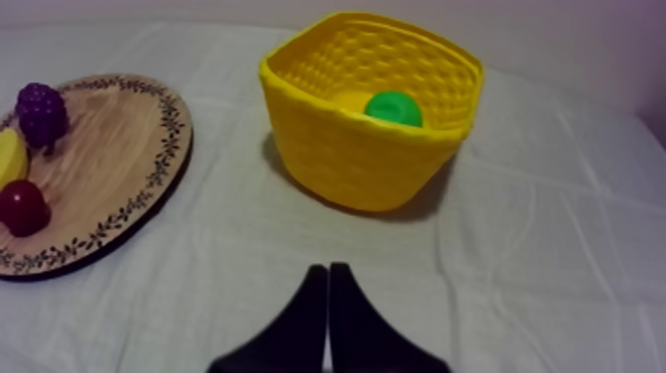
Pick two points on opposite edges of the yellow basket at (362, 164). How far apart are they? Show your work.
Real size ≈ 16.9 cm
Edges: (260, 63), (456, 150)
Apparent size = √((456 - 260)² + (150 - 63)²) = 214 px
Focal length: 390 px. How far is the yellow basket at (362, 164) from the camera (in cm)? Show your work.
Distance from the camera = focal length · real size / apparent size = 390 · 16.9 / 214 = 30.8 cm
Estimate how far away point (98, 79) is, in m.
0.420
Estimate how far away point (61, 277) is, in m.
0.244
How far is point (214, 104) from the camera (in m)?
0.425
